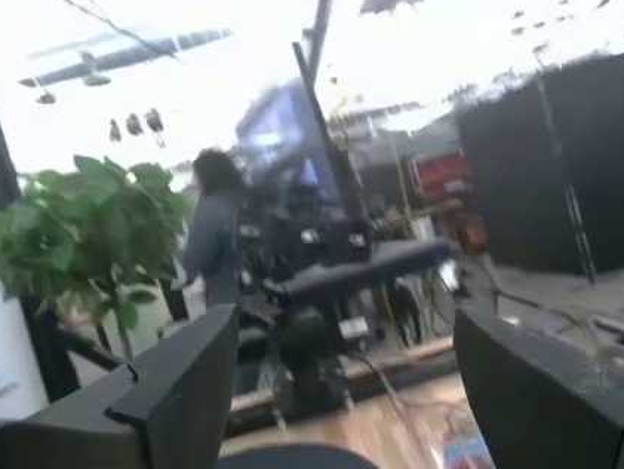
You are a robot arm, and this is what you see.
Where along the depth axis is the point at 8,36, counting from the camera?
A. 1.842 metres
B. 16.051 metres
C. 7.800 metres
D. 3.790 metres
D
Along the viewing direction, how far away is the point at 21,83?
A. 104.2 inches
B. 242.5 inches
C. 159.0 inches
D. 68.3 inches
C
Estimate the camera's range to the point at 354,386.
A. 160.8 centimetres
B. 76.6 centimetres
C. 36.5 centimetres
B
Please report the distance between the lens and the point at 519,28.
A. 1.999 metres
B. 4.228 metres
B
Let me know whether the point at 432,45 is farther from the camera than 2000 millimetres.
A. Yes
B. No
A
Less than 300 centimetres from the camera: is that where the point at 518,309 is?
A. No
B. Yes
A
